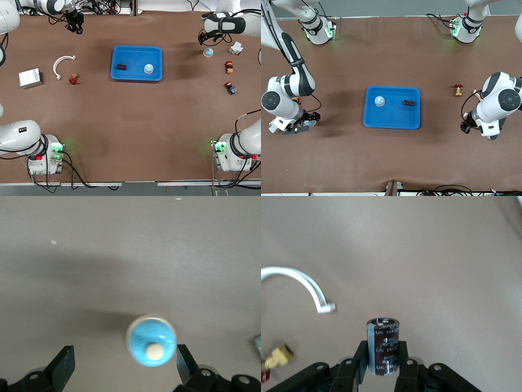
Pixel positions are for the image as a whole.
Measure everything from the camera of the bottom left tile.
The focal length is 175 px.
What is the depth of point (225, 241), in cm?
22.6
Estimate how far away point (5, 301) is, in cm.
22.4
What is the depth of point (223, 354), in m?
0.24
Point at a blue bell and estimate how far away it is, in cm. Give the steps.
Location: (151, 341)
Endpoints: (151, 314), (151, 366)
Span in pixels = 366 - 314 = 52 px
Real span ≈ 6.4 cm
Distance = focal length * real span / span in pixels = 175 * 6.4 / 52 = 21.5 cm
